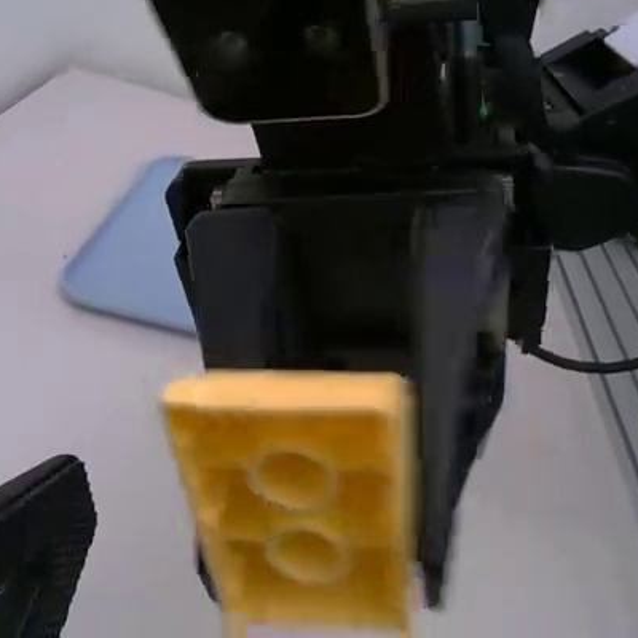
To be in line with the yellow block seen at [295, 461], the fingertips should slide 0.014 m left.
